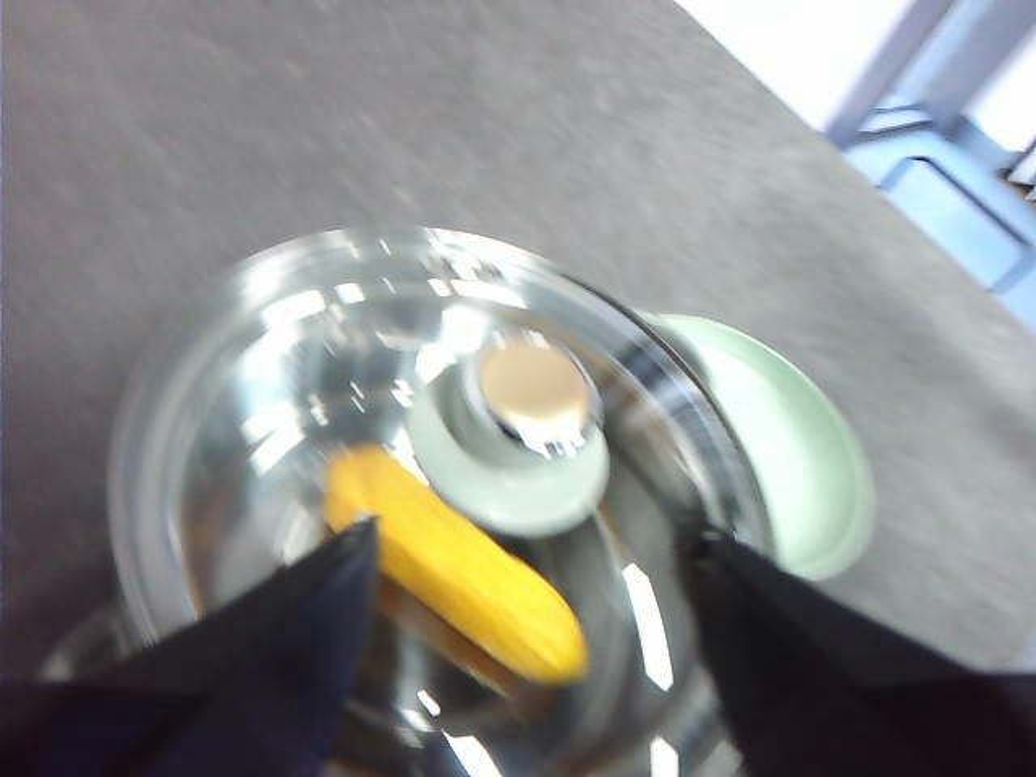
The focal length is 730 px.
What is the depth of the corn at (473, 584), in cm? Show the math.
True span: about 11.1 cm
Endpoints: (327, 468), (582, 672)
Span in the image = sqrt((582 - 327)^2 + (672 - 468)^2) = 327 px
Depth = focal length * true span / span in the image = 730 * 11.1 / 327 = 24.8 cm
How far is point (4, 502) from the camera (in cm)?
34.8
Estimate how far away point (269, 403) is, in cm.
29.9
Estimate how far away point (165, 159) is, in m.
0.514
